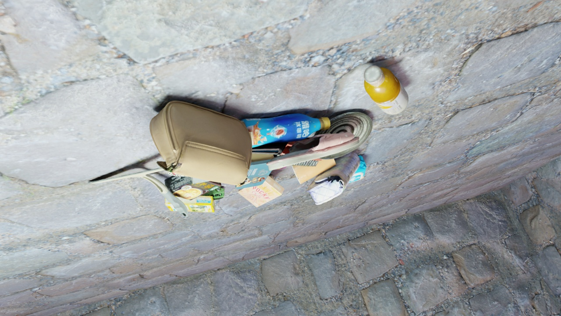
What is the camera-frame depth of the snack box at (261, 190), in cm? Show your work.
Edges: (238, 192), (284, 188)
True size parallel to the image plane ≈ 14.4 cm
Apparent size = √((284 − 238)² + (192 − 188)²) = 46 px
Focal length ≈ 400 px
Distance from the camera = focal length × true size ÷ apparent size = 400 × 14.4 ÷ 46 = 125.2 cm
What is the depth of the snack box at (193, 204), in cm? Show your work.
Edges: (164, 204), (214, 204)
True size parallel to the image plane ≈ 15.1 cm
Apparent size = 214 − 164 = 50 px
Distance from the camera = focal length × true size ÷ apparent size = 400 × 15.1 ÷ 50 = 120.8 cm
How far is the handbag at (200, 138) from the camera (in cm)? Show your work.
Edges: (150, 131), (251, 154)
True size parallel to the image plane ≈ 20.1 cm
Apparent size = √((251 − 150)² + (154 − 131)²) = 104 px
Distance from the camera = focal length × true size ÷ apparent size = 400 × 20.1 ÷ 104 = 77.3 cm
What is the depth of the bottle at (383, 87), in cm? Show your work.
Edges: (367, 68), (403, 111)
True size parallel to the image plane ≈ 12.1 cm
Apparent size = √((403 − 367)² + (111 − 68)²) = 56 px
Distance from the camera = focal length × true size ÷ apparent size = 400 × 12.1 ÷ 56 = 86.4 cm
